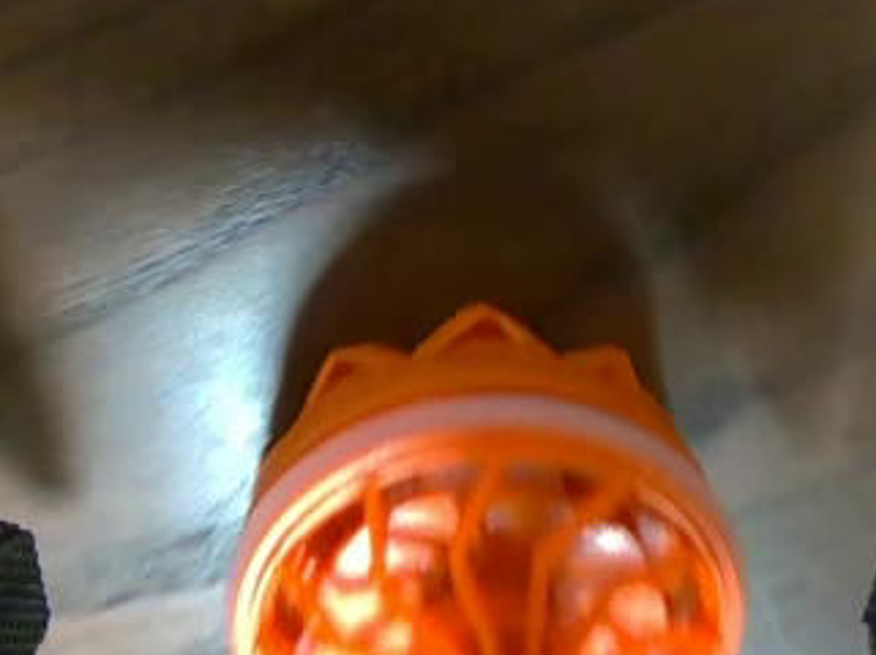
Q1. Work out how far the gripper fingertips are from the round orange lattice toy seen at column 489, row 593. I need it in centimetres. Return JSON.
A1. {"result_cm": 1.7}

